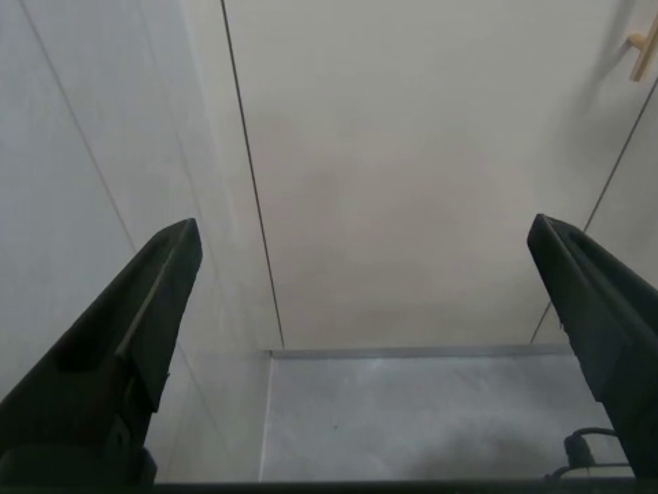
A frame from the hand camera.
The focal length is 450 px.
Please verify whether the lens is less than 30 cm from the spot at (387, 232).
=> No.
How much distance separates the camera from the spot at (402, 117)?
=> Roughly 0.456 m from the viewpoint.
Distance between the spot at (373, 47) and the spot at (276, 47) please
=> 0.089 m
